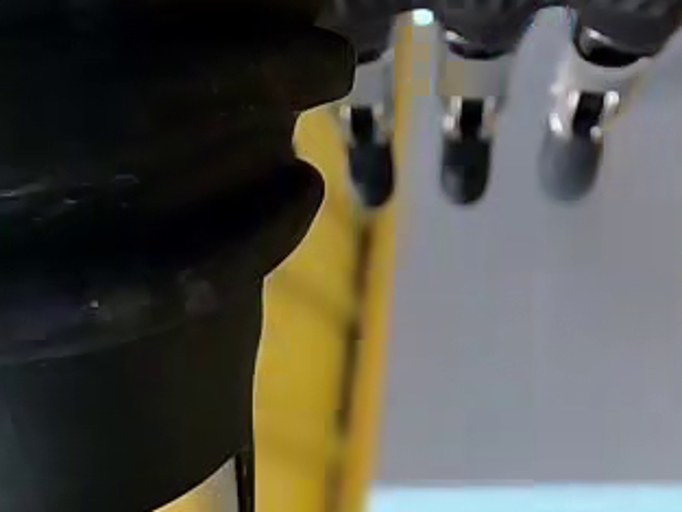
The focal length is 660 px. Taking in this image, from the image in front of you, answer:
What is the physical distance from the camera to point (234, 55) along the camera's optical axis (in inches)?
2.40

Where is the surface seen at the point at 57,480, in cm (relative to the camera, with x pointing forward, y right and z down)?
(8.2, -3.4, 2.7)

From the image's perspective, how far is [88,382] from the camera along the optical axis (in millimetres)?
77

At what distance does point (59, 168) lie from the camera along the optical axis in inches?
2.26

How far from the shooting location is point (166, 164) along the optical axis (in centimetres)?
6.3

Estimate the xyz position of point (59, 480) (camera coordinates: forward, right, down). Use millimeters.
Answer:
(82, -34, 27)

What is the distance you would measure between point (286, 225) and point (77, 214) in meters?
0.023

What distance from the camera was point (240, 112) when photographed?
0.064 metres

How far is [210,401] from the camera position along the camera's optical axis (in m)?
0.087

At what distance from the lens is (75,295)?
6.3 cm

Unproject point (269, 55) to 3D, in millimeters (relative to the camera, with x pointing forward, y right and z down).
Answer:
(64, -7, -19)

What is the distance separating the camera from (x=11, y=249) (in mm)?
62

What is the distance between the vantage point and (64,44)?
54 mm
